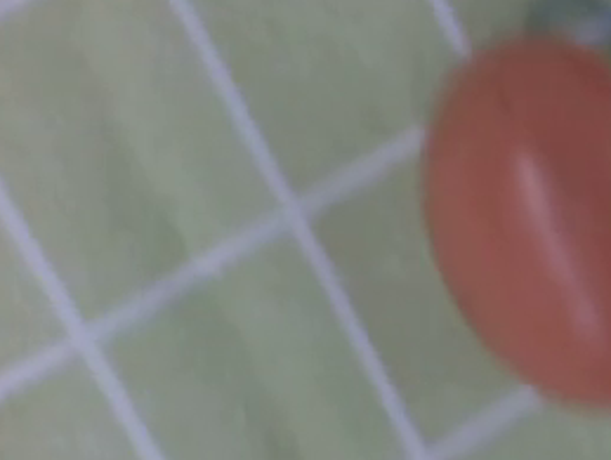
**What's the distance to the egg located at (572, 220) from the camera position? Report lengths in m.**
0.215 m or so.

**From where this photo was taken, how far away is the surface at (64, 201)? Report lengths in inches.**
Estimated at 9.1 in.

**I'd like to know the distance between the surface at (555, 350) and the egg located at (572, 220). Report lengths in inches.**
Best guess: 0.8 in.

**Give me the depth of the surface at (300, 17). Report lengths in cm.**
About 24.2 cm.

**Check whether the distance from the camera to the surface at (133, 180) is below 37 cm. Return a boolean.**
true

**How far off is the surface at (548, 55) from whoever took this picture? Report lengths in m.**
About 0.220 m from the camera.

